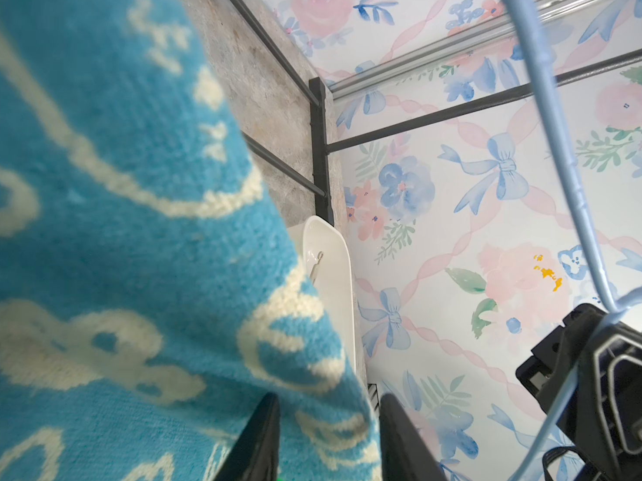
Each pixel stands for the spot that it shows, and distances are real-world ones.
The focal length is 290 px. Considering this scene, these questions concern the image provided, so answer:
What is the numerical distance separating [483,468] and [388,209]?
0.582 meters

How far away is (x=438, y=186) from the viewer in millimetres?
688

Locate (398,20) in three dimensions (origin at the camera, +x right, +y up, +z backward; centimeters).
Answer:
(16.4, 43.0, -59.9)

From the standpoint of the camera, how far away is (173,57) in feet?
0.145

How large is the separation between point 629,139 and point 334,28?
0.618 meters

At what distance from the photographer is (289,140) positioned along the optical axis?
0.505 meters

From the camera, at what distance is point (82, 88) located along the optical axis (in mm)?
46

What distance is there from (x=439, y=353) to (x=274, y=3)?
0.754m

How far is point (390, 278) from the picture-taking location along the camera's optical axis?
0.729 metres

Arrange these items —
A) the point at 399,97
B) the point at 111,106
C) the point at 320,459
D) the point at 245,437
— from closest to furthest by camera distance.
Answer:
the point at 111,106, the point at 245,437, the point at 320,459, the point at 399,97

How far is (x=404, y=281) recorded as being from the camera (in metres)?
0.712

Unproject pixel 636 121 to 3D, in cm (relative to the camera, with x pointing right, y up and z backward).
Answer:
(61.1, 21.7, -53.2)

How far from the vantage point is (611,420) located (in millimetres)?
127

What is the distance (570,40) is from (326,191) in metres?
0.597

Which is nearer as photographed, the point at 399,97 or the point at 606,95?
the point at 606,95

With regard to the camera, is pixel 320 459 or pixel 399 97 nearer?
pixel 320 459

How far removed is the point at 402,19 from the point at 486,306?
603 millimetres

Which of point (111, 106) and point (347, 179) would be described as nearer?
point (111, 106)

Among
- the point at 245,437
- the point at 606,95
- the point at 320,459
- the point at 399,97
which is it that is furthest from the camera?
the point at 399,97

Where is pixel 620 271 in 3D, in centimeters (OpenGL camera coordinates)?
(57.7, -5.6, -53.1)

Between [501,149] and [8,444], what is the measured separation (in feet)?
2.549

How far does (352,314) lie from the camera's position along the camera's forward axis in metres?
0.483

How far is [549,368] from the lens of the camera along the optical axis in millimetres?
191
